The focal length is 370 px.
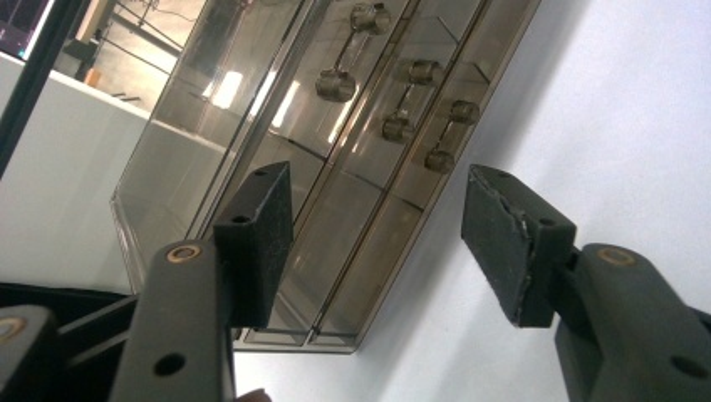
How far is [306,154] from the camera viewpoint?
0.133 meters

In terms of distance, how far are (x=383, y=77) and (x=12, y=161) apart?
139.3 cm

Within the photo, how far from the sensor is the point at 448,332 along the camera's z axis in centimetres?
16.2

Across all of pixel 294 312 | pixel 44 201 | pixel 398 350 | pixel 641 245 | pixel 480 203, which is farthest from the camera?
pixel 44 201

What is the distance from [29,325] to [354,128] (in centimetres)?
10.9

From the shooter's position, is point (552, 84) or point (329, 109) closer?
point (329, 109)

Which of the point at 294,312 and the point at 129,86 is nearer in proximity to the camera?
the point at 294,312

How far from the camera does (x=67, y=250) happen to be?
3.945 feet

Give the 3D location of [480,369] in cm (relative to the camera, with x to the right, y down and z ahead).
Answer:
(5.1, 6.9, 14.8)

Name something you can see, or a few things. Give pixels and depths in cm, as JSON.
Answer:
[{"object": "smoked-plastic drawer box", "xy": [336, 168], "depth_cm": 14.2}]

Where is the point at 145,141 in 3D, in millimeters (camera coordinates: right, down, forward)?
(-116, -33, 200)

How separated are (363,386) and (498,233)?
0.427 ft

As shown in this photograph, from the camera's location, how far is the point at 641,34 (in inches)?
5.79

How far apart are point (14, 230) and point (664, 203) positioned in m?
1.518

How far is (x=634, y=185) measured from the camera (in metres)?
0.133

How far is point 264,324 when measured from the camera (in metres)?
0.086

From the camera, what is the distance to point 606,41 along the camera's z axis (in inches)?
6.10

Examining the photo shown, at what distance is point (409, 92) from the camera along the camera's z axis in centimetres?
14.6
